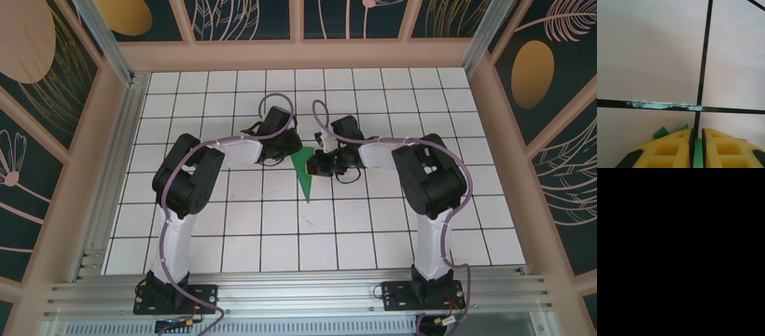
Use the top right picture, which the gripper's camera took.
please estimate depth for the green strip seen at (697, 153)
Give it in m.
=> The camera is 0.099 m from the green strip seen at (697, 153).
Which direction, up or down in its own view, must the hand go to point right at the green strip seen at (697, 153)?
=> The answer is down.
